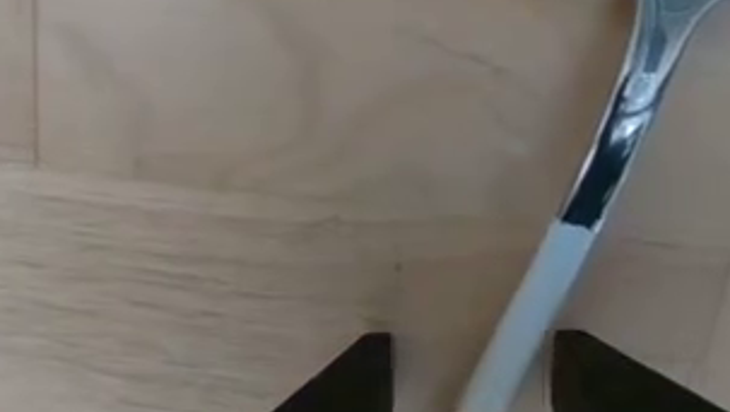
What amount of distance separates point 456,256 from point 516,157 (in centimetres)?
1.5

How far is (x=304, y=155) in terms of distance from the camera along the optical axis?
0.10 m

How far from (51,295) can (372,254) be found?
4.4 cm

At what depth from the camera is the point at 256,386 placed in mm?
109

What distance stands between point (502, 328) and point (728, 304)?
0.03 meters

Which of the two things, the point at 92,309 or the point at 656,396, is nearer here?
the point at 656,396

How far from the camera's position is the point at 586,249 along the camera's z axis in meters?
0.10

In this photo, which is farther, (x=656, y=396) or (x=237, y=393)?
(x=237, y=393)

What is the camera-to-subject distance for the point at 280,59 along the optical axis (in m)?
0.10

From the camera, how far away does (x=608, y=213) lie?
100mm

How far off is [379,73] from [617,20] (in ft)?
0.10

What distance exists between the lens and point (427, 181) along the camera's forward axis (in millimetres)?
99

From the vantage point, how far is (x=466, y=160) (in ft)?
0.32

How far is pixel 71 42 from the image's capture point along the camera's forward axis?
3.76 inches

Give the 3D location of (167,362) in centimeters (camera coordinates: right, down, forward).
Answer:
(-2.7, 2.2, 10.8)

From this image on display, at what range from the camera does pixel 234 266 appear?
0.10m

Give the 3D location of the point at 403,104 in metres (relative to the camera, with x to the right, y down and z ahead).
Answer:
(0.005, -0.012, 0.096)

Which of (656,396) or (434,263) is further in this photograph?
(434,263)

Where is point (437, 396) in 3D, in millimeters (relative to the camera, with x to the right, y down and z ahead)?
(10, 27, 109)

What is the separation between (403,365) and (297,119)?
0.122 feet

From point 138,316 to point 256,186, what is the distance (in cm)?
2.5
